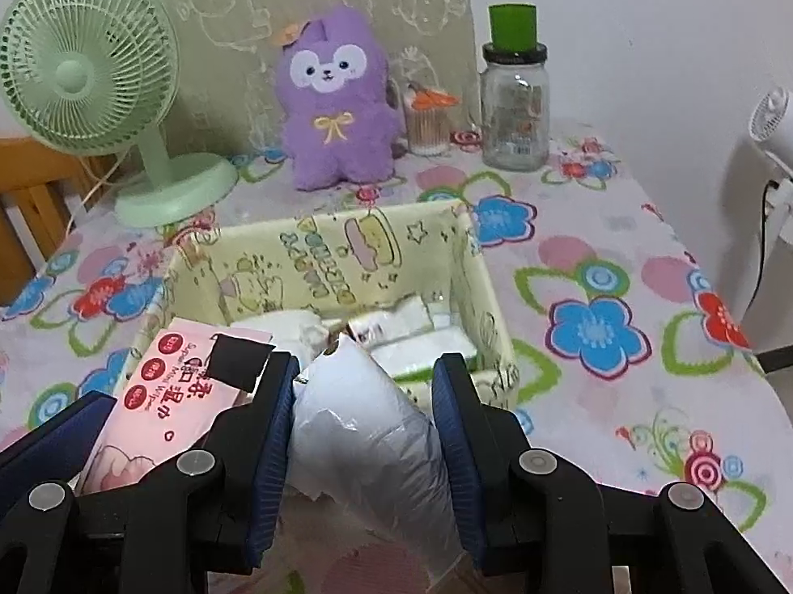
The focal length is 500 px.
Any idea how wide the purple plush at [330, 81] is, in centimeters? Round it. 12 centimeters
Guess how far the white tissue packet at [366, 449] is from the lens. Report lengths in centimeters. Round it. 10 centimeters
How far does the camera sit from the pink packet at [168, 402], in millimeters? 129 millimeters
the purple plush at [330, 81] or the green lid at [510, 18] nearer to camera the green lid
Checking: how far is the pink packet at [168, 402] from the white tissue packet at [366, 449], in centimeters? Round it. 6 centimeters
